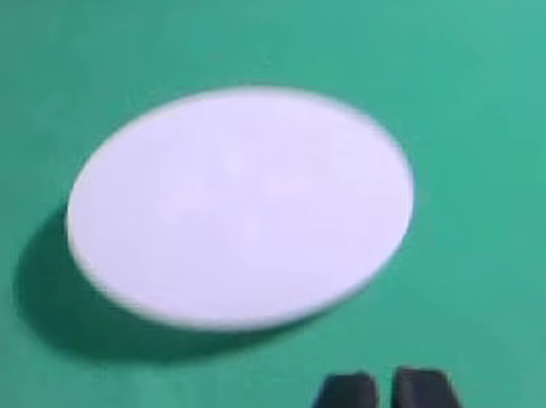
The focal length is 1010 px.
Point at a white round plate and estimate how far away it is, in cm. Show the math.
Pixel: (239, 208)
Edge pixels: (68, 209), (411, 209)
Size in the image = 411 - 68 = 343 px
Physical size ~ 11.8 cm
Depth = focal length * physical size / size in the image = 1010 * 11.8 / 343 = 34.7 cm
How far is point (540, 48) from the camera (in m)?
0.412
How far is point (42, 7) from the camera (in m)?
0.497
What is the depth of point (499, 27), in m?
0.429
